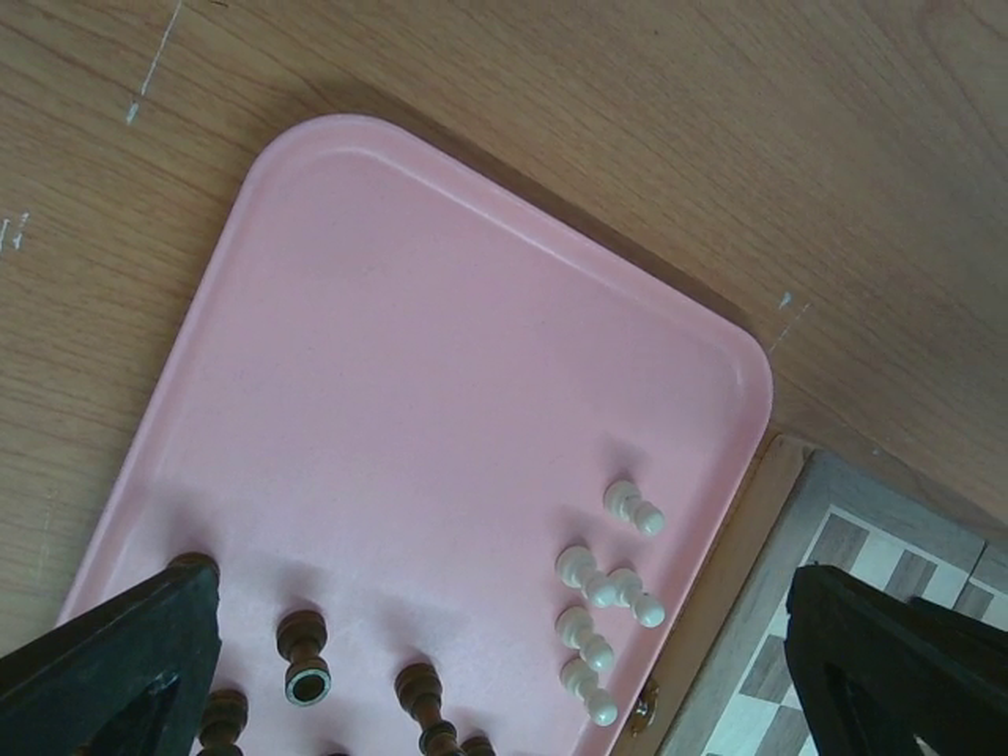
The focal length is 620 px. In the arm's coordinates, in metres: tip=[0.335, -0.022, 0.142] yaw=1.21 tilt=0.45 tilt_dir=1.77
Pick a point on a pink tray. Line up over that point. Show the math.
Pink tray: pixel (415, 378)
Spot straight below the gripper: (362, 415)
Error right in the image ≈ 0.018 m
Error up in the image ≈ 0.011 m
Image right, in the arm's axes = (cos(yaw), sin(yaw)) = (cos(1.21), sin(1.21)) = (0.353, 0.936)
Image up, in the arm's axes = (-sin(yaw), cos(yaw)) = (-0.936, 0.353)
Move = error right · image right + error up · image up = 0.018 · (0.353, 0.936) + 0.011 · (-0.936, 0.353) = (-0.004, 0.021) m
Goal = tip + move = (0.335, -0.022) + (-0.004, 0.021) = (0.331, -0.001) m
Distance to move = √((-0.004)² + 0.021²) = 0.021 m
Lined up before the move (within 0.02 m)? 0.021 ≥ 0.02, so no
